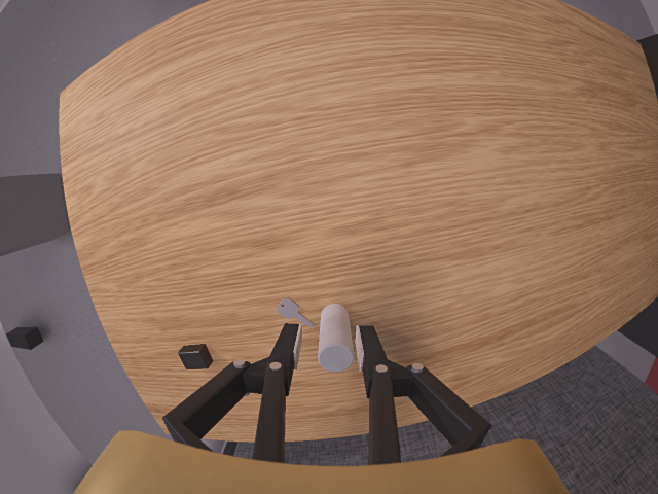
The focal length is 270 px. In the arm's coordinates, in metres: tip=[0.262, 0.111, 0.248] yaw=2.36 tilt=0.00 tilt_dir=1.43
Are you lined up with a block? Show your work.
Block: pixel (195, 356)
Where the gripper would land: (329, 258)
Offset right in the image ≈ -0.170 m
Offset up in the image ≈ -0.132 m
Image right, in the arm's axes = (cos(yaw), sin(yaw)) = (cos(2.36), sin(2.36)) = (-0.710, 0.704)
Image up, in the arm's axes = (-sin(yaw), cos(yaw)) = (-0.704, -0.710)
Move = offset right × image right + offset up × image up = -0.170 × (-0.710, 0.704) + (-0.132) × (-0.704, -0.710) = (0.214, -0.026) m
Goal = tip + move = (0.262, 0.111) + (0.214, -0.026) = (0.476, 0.085) m
Length of the move = √(0.214² + (-0.026)²) = 0.216 m
Lined up (within 0.02 m)? 0.216 ≥ 0.02, so no
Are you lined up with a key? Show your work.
Key: pixel (291, 311)
Where the gripper would land: (329, 258)
Offset right in the image ≈ -0.043 m
Offset up in the image ≈ -0.063 m
Image right, in the arm's axes = (cos(yaw), sin(yaw)) = (cos(2.36), sin(2.36)) = (-0.710, 0.704)
Image up, in the arm's axes = (-sin(yaw), cos(yaw)) = (-0.704, -0.710)
Move = offset right × image right + offset up × image up = -0.043 × (-0.710, 0.704) + (-0.063) × (-0.704, -0.710) = (0.075, 0.014) m
Goal = tip + move = (0.262, 0.111) + (0.075, 0.014) = (0.337, 0.125) m
Length of the move = √(0.075² + 0.014²) = 0.076 m
Lined up (within 0.02 m)? 0.076 ≥ 0.02, so no
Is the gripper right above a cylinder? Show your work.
Cylinder: pixel (335, 339)
Where the gripper would land: (329, 258)
Offset right in the image ≈ 0.007 m
Offset up in the image ≈ -0.052 m
Image right, in the arm's axes = (cos(yaw), sin(yaw)) = (cos(2.36), sin(2.36)) = (-0.710, 0.704)
Image up, in the arm's axes = (-sin(yaw), cos(yaw)) = (-0.704, -0.710)
Move = offset right × image right + offset up × image up = 0.007 × (-0.710, 0.704) + (-0.052) × (-0.704, -0.710) = (0.032, 0.042) m
Goal = tip + move = (0.262, 0.111) + (0.032, 0.042) = (0.294, 0.153) m
Length of the move = √(0.032² + 0.042²) = 0.053 m
Lined up (within 0.02 m)? 0.053 ≥ 0.02, so no
